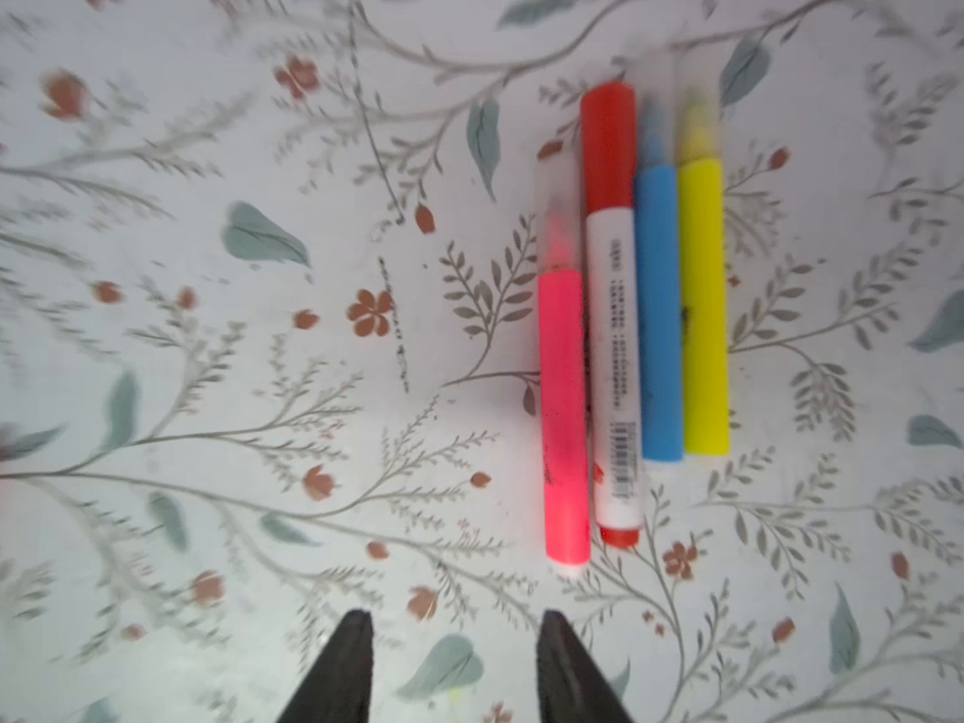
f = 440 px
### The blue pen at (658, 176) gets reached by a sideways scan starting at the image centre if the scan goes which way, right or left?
right

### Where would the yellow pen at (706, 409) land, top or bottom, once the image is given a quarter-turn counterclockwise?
top

